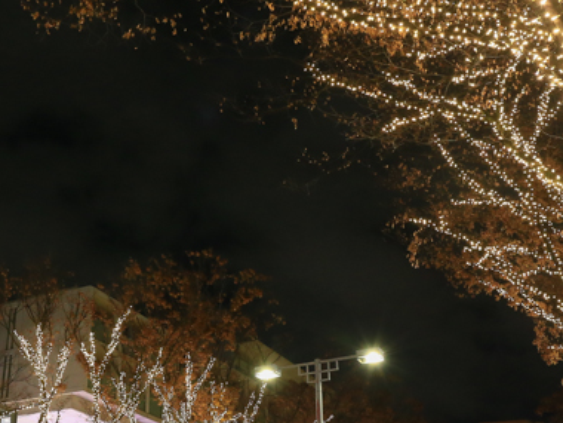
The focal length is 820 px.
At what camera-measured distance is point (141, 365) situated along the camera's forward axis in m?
24.0

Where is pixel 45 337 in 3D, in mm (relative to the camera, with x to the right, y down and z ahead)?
(-9852, 5247, 33052)

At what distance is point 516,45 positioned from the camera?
9272mm

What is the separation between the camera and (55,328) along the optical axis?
3458 cm

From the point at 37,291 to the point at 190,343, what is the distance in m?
7.48

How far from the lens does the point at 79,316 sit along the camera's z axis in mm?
33844

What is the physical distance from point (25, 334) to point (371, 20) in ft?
97.2

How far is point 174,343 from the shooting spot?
3123cm

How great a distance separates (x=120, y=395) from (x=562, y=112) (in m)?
15.3

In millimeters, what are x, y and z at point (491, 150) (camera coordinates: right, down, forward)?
(2997, -858, 12422)

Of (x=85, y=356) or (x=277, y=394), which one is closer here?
(x=85, y=356)

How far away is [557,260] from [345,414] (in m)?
33.9

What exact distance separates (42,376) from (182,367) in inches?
553

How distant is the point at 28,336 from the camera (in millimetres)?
35748

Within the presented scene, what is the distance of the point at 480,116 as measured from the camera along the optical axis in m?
10.2

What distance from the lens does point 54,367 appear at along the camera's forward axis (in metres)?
34.9

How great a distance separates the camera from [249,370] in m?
46.8

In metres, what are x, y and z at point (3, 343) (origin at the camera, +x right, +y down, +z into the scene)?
(-12.55, 5.95, 35.63)

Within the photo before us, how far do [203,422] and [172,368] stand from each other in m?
4.37
